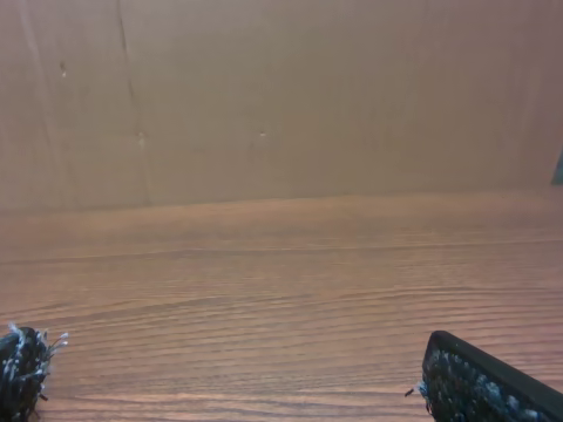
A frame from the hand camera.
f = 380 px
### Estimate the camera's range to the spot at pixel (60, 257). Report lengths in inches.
18.9 in

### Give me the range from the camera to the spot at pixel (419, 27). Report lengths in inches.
21.6 in

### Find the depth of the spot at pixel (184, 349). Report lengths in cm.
33.8 cm

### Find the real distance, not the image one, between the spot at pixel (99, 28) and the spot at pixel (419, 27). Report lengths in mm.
450 mm

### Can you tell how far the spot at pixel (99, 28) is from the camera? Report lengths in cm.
51.2 cm

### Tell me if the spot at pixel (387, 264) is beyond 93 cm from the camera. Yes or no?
no

